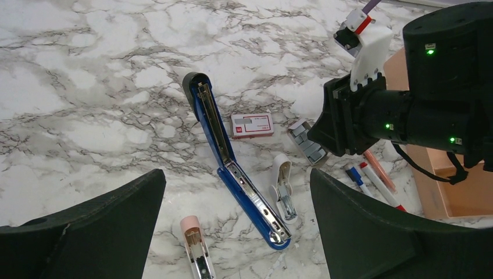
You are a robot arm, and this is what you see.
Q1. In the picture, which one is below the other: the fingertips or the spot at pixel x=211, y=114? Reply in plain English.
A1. In the picture, the fingertips are below the spot at pixel x=211, y=114.

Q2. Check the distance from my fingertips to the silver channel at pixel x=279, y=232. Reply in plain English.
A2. My estimate: 241 millimetres.

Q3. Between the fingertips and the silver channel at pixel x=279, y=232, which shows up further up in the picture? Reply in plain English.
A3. In the picture, the fingertips appear further up.

